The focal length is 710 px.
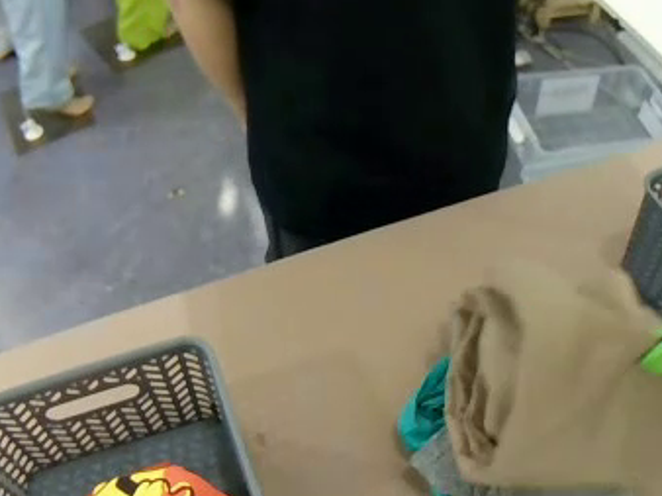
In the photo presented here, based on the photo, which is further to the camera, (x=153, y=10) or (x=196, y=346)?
(x=153, y=10)

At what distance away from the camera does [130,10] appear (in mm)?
2303

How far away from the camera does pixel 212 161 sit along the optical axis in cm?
206.7

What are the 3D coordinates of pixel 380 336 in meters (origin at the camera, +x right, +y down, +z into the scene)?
(0.048, 0.085, 0.685)

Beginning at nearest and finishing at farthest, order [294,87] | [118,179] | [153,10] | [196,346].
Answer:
[196,346] < [294,87] < [118,179] < [153,10]

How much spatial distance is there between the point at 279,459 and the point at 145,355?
0.16 metres

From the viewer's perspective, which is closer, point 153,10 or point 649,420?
point 649,420

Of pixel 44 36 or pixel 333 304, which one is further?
pixel 44 36

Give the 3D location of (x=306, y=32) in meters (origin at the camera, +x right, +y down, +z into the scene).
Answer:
(-0.027, -0.211, 0.678)

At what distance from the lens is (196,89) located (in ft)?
7.49

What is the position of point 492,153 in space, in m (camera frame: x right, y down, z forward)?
(0.204, -0.121, 0.888)

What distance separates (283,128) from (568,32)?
81.42 inches

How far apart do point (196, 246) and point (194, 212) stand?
0.399 feet

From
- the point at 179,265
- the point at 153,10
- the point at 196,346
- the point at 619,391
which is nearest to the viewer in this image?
the point at 619,391

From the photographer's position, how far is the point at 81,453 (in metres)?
0.60

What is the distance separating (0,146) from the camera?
215.6cm

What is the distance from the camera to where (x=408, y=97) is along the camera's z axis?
74.2 centimetres

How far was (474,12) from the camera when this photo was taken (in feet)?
2.29

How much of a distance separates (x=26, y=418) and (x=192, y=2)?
41.4 centimetres

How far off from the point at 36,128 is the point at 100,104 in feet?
0.76

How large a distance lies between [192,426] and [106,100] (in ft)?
6.14

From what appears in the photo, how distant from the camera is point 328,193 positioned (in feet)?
2.74

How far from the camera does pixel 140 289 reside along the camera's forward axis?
1.79m
